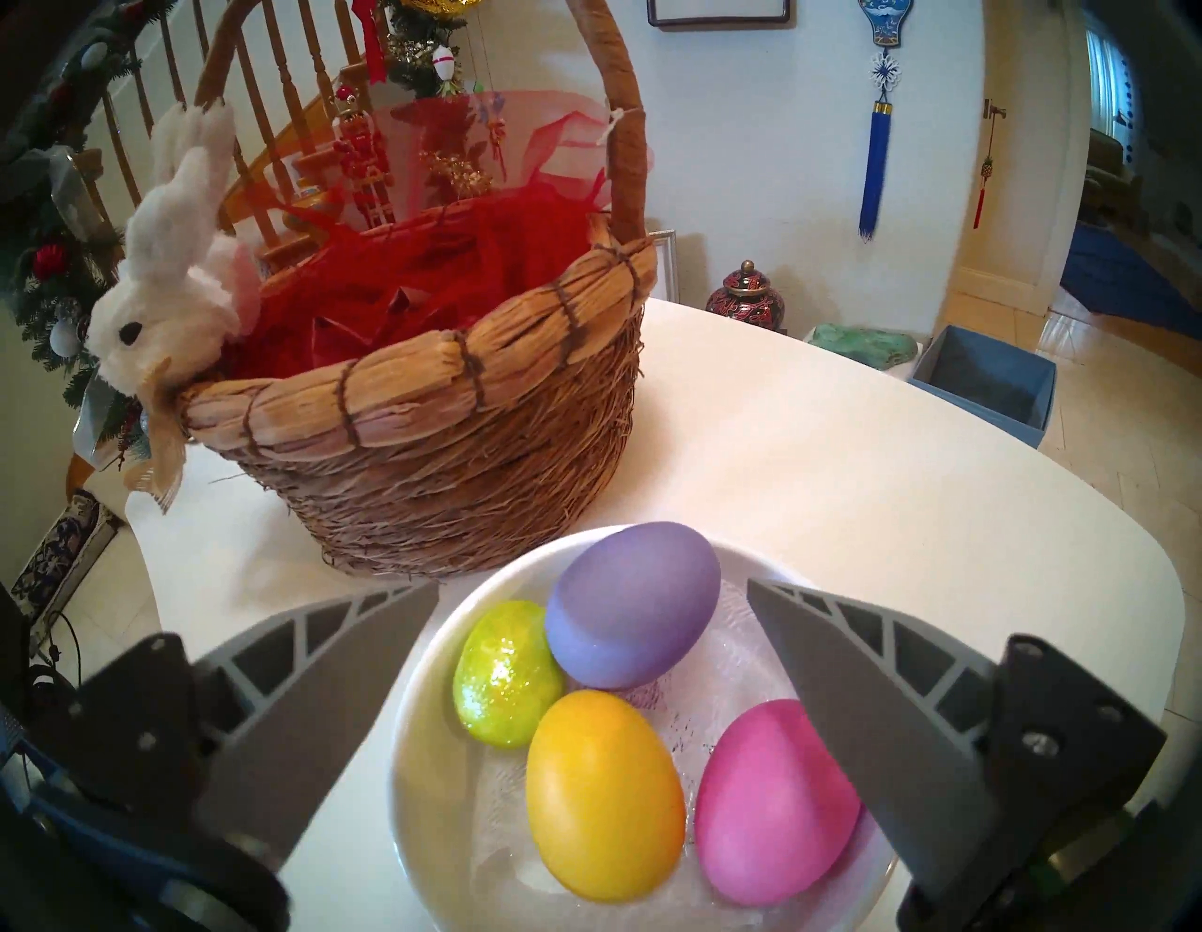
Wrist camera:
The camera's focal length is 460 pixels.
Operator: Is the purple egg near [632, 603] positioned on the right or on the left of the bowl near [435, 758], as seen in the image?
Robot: Right.
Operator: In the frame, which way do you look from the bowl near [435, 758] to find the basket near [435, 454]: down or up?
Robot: Up.
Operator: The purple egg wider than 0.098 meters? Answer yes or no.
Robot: No.
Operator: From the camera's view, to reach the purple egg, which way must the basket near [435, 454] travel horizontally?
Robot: Right.
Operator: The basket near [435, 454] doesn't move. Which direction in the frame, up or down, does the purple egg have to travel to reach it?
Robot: Up.
